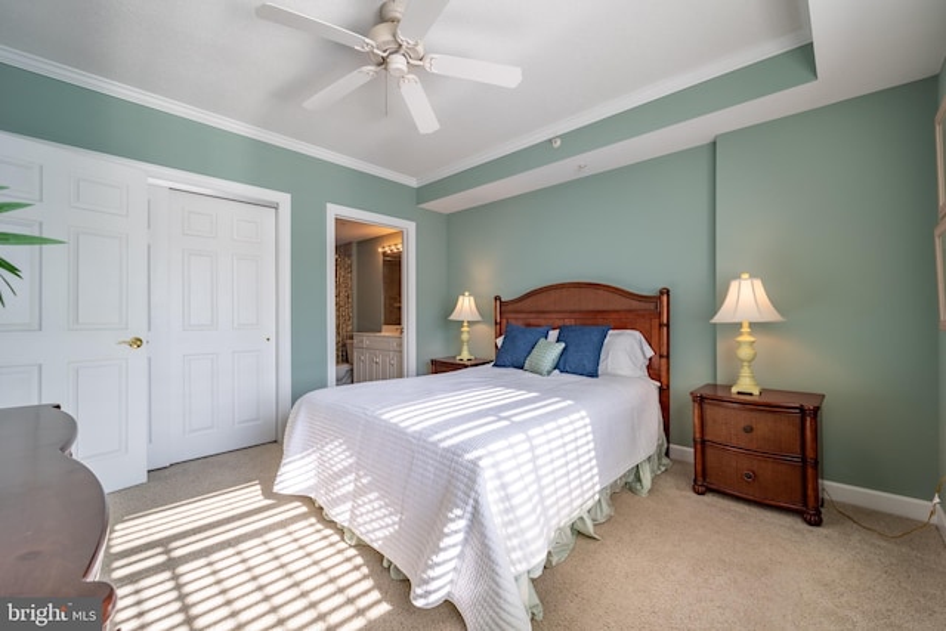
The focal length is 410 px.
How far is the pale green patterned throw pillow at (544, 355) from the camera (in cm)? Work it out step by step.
Endpoints: (551, 340), (535, 374)
True size: about 28.1 cm
Size in pixels = sqrt((551 - 535)^2 + (374 - 340)^2) = 38 px
Depth = focal length * true size / size in pixels = 410 * 28.1 / 38 = 303.2 cm
